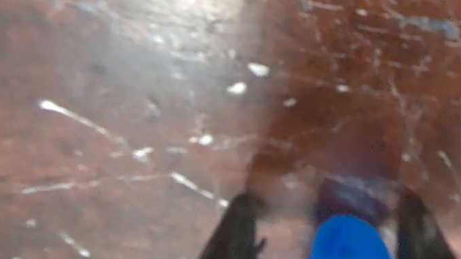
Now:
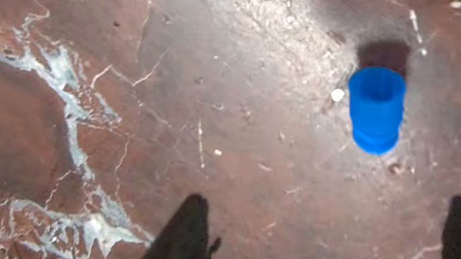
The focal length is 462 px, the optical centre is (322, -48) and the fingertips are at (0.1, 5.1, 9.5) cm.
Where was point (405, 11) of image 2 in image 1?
[167, 178]
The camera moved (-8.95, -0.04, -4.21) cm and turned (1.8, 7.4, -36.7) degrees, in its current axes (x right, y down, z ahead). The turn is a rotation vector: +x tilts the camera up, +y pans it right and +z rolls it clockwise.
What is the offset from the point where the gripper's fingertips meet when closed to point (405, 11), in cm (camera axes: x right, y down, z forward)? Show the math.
Same point in image 1: (167, 178)
Lens distortion: small
With the camera's turn undone = (167, 178) rotated by (-1.8, -7.4, 36.7) degrees = (-23, 43)
Disparity in x = -23 - 405 = -428 px
Pixels from centre = -23 - 322 = -345 px
Depth = (focal length * move right - pixels from centre * move ahead) / disparity = (462 * (-8.95) - (-345) * (-4.21)) / (-428) = (-4134.9 - 1452.45) / (-428) = -5587.35 / (-428) = 13.1 cm
Right of the camera: about 2.3 cm
Down from the camera: about 1.5 cm
From the fingertips = (right, down, depth) - fingertips = (2.3, 1.5, 13.1) - (0.1, 5.1, 9.5) = (2.2, -3.6, 3.6) cm
Would the fingertips close on that exact spot? no
